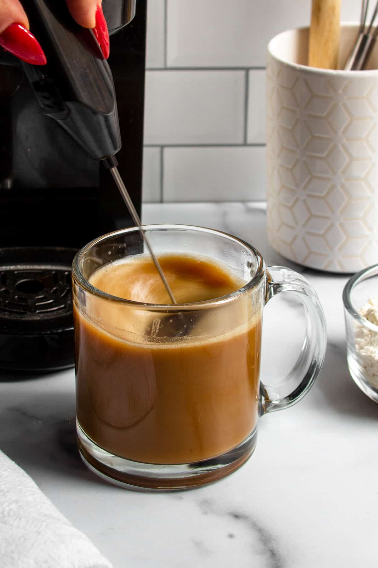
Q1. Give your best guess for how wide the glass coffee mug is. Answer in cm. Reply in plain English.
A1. 9.6 cm, roughly.

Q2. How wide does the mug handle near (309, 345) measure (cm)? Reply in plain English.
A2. I'd put it at 3.2 cm.

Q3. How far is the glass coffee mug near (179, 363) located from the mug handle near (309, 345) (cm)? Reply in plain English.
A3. Looks like 8.7 cm.

